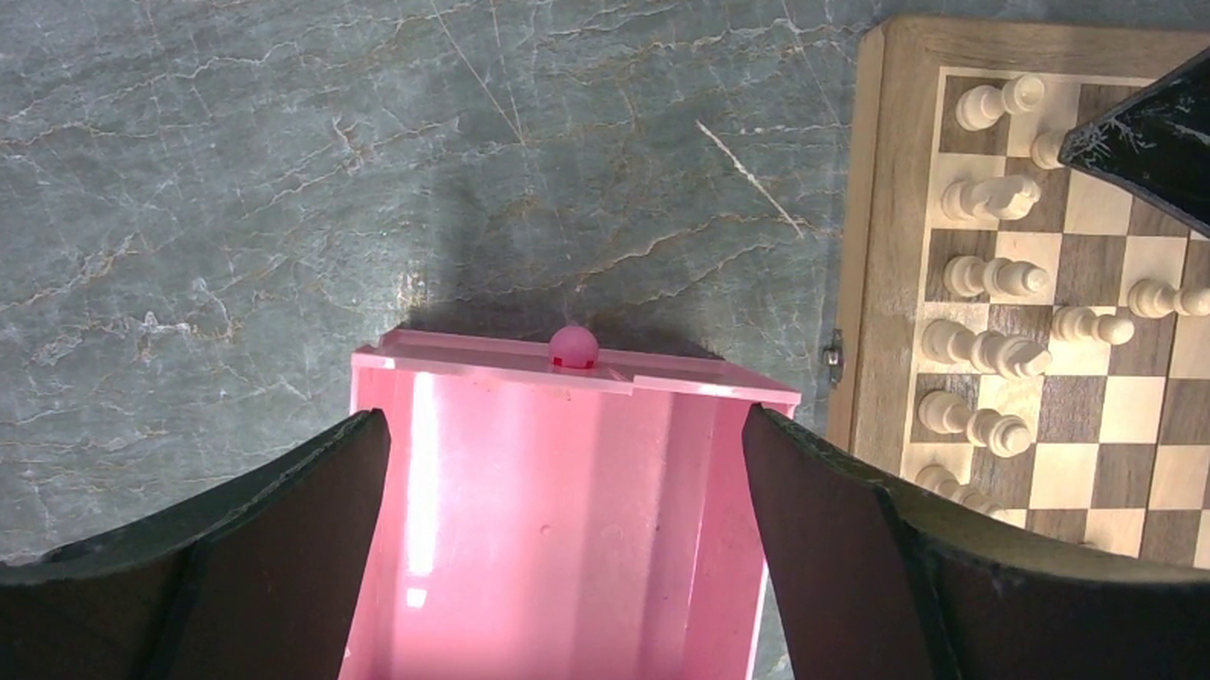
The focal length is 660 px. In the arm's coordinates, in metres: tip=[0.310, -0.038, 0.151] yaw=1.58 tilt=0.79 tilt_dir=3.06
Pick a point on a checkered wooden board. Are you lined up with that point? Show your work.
Checkered wooden board: at (1103, 485)
Where the gripper would land, going straight down: (549, 381)
Error right in the picture ≈ 0.253 m
Error up in the picture ≈ -0.059 m
Picture right, in the arm's axes = (cos(yaw), sin(yaw)) = (cos(1.58), sin(1.58)) = (-0.009, 1.000)
Picture up, in the arm's axes = (-sin(yaw), cos(yaw)) = (-1.000, -0.009)
Move = error right × picture right + error up × picture up = 0.253 × (-0.009, 1.000) + (-0.059) × (-1.000, -0.009) = (0.057, 0.254) m
New position = tip + move = (0.310, -0.038) + (0.057, 0.254) = (0.367, 0.216) m
Length of the move = √(0.057² + 0.254²) = 0.260 m
Lined up (within 0.02 m)? 0.260 ≥ 0.02, so no
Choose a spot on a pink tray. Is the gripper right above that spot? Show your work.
Pink tray: at (560, 587)
Where the gripper would land, going straight down: (549, 381)
Error right in the picture ≈ 0.009 m
Error up in the picture ≈ -0.106 m
Picture right, in the arm's axes = (cos(yaw), sin(yaw)) = (cos(1.58), sin(1.58)) = (-0.009, 1.000)
Picture up, in the arm's axes = (-sin(yaw), cos(yaw)) = (-1.000, -0.009)
Move = error right × picture right + error up × picture up = 0.009 × (-0.009, 1.000) + (-0.106) × (-1.000, -0.009) = (0.106, 0.010) m
New position = tip + move = (0.310, -0.038) + (0.106, 0.010) = (0.416, -0.028) m
Length of the move = √(0.106² + 0.010²) = 0.106 m
Lined up (within 0.02 m)? 0.106 ≥ 0.02, so no
